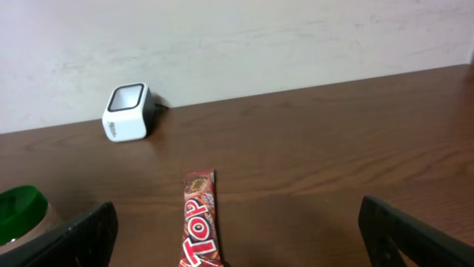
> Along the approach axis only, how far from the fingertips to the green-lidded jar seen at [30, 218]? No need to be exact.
5in
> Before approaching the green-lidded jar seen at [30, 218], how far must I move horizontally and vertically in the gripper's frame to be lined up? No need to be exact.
8in left, 4in down
